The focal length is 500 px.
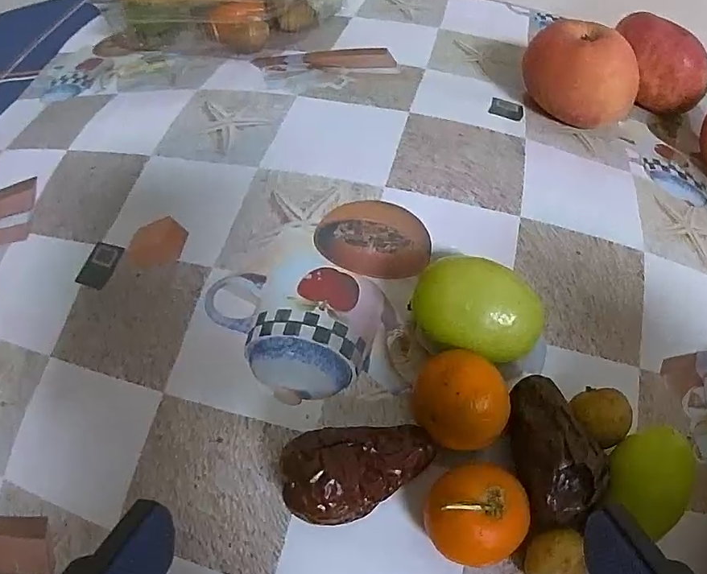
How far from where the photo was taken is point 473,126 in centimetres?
25.6

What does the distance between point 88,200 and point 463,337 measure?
0.206 meters

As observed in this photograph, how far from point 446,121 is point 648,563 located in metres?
0.235

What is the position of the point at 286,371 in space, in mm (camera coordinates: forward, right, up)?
(191, -26, -33)

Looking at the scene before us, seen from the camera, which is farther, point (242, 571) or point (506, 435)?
point (506, 435)

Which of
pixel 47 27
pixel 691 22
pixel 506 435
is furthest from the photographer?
pixel 47 27

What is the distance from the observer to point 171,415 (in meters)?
0.181

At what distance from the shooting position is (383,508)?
0.533 ft

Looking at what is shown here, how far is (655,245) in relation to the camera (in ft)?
0.706

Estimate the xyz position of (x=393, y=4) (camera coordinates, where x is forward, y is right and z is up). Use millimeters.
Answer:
(346, 28, 226)

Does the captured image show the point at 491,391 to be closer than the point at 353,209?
Yes

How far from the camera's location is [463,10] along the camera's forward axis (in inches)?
13.40

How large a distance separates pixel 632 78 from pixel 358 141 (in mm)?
160

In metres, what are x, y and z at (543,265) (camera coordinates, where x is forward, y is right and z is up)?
(0.212, 0.085, 0.011)

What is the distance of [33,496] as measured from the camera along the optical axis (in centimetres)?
16.1

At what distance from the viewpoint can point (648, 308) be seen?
0.655 feet

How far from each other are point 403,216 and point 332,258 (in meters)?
0.038

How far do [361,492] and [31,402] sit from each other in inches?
6.03

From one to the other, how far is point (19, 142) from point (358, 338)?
0.272 m

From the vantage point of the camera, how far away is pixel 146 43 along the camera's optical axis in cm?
32.2

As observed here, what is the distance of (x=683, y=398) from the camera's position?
0.593ft

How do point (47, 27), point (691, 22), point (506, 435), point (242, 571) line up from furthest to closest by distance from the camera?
point (47, 27) → point (691, 22) → point (506, 435) → point (242, 571)

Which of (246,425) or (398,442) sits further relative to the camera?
(246,425)
